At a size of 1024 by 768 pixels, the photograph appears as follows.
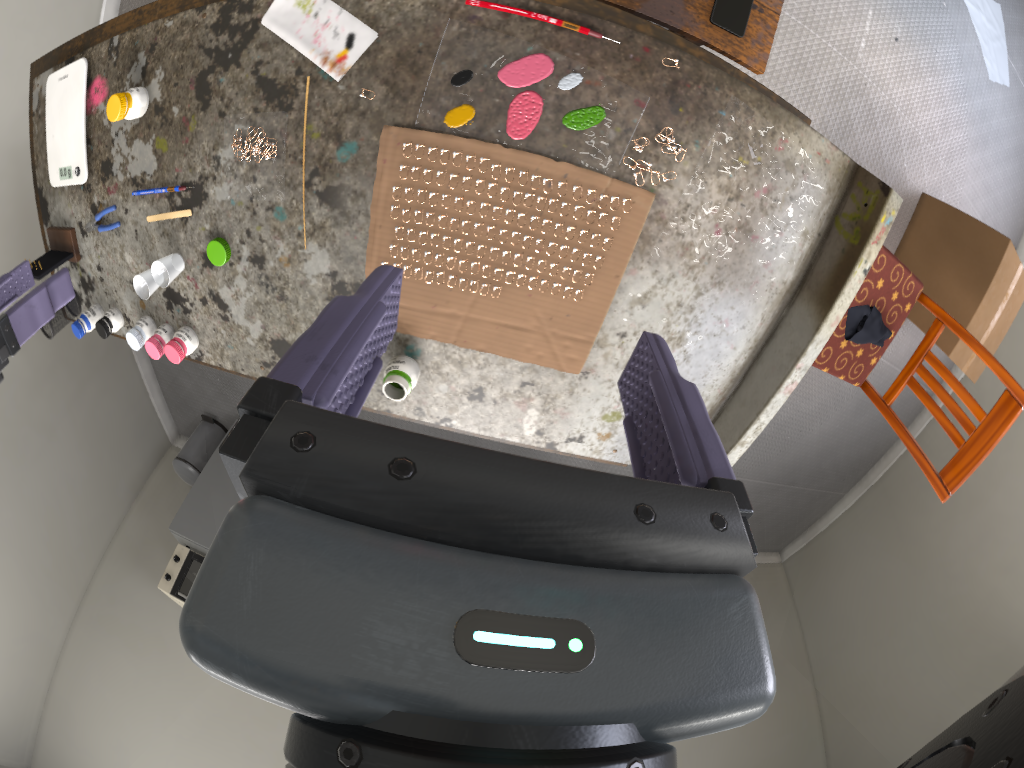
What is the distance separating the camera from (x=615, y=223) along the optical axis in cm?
38.3

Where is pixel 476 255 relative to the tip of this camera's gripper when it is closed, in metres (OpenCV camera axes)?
(-0.042, -0.120, 0.264)

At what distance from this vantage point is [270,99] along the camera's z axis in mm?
297

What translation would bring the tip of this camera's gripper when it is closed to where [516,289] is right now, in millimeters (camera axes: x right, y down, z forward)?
(3, -86, 287)

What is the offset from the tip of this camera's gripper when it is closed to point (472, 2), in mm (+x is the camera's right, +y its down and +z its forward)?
(-39, -334, 89)

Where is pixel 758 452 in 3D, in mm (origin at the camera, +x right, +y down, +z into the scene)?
(1305, 363, 1776)

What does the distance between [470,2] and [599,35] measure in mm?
125

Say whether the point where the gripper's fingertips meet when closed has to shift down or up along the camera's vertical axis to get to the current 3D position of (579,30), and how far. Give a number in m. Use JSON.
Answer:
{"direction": "up", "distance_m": 0.307}

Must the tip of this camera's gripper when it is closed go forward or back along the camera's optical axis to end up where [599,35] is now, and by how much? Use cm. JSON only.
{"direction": "forward", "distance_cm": 10.6}

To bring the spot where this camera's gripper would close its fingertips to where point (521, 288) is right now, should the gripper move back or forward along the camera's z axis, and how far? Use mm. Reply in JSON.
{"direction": "forward", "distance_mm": 286}

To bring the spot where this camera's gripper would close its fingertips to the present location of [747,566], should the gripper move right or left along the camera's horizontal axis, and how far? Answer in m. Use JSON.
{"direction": "right", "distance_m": 0.043}

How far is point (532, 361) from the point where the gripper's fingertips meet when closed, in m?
0.35

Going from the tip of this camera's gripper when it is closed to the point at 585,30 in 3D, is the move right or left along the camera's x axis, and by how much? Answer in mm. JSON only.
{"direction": "right", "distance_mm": 66}

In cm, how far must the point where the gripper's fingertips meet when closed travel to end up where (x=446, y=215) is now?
29.1

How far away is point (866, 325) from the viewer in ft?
2.49

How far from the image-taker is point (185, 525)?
3.982ft

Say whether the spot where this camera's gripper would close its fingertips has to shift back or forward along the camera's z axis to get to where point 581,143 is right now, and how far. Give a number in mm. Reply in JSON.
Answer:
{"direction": "forward", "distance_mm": 183}

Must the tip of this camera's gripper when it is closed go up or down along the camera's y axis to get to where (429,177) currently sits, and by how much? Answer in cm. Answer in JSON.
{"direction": "up", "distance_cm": 19.2}
